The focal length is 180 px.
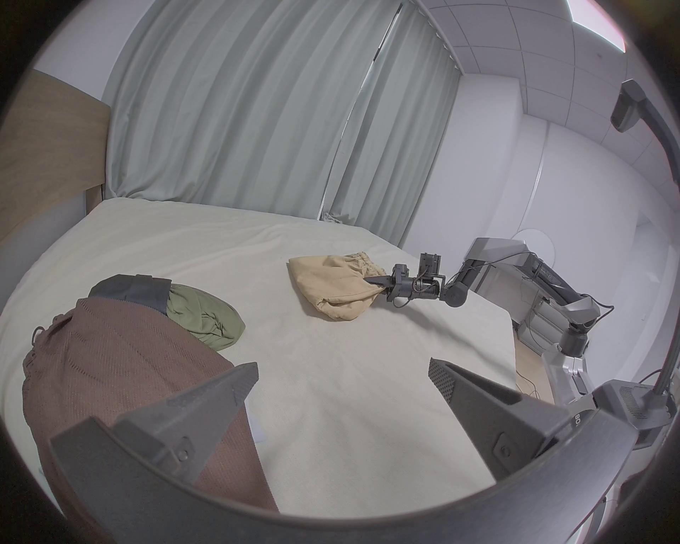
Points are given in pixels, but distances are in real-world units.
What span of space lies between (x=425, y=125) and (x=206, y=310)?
2.354 metres

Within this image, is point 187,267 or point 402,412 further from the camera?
point 187,267

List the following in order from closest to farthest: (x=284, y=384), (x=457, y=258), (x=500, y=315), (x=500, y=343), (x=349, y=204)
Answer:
(x=284, y=384) → (x=500, y=343) → (x=500, y=315) → (x=349, y=204) → (x=457, y=258)

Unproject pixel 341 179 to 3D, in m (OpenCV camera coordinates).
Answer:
(0.010, -0.750, 1.379)

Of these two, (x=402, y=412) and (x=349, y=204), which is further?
(x=349, y=204)

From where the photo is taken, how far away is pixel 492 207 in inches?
66.21

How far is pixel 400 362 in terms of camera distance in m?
0.329

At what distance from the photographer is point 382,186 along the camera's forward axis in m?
1.690

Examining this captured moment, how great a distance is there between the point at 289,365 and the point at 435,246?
89.07 inches

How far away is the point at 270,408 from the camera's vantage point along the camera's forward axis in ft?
0.609

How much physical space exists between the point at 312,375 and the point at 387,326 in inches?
9.28

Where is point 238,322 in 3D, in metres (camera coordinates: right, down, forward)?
(-0.160, 0.079, 0.264)

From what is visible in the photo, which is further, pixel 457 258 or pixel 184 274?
pixel 457 258

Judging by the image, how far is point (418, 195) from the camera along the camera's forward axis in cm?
201.2

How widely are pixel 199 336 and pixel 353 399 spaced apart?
0.777 feet

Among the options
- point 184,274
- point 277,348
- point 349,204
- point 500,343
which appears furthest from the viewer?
point 349,204

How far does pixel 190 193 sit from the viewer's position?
794mm

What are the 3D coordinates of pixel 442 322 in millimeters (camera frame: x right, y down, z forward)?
(322, 157, 519)

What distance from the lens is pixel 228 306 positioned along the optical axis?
0.272 metres

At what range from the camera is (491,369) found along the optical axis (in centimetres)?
36.9

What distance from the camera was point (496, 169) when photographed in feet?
4.930

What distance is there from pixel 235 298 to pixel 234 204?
37.34 inches

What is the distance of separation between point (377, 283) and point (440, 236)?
77.68 inches
